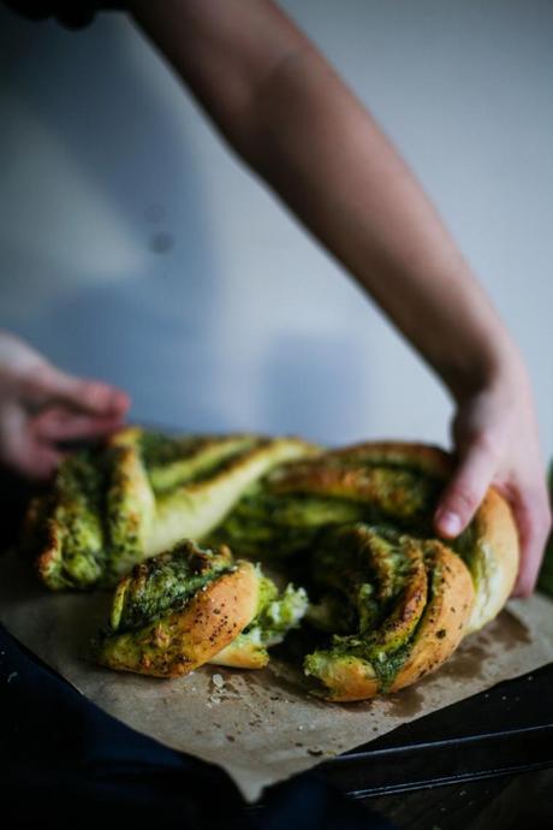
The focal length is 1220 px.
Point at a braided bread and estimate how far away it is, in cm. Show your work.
Location: (291, 529)
Edge pixels: (28, 529), (511, 584)
Size in the image = sqrt((511 - 28)^2 + (584 - 529)^2) = 486 px
Actual size ≈ 28.0 cm
Distance = focal length * actual size / size in the image = 1220 * 28.0 / 486 = 70.3 cm
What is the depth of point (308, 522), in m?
0.753
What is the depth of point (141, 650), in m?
0.621
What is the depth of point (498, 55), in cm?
106.7
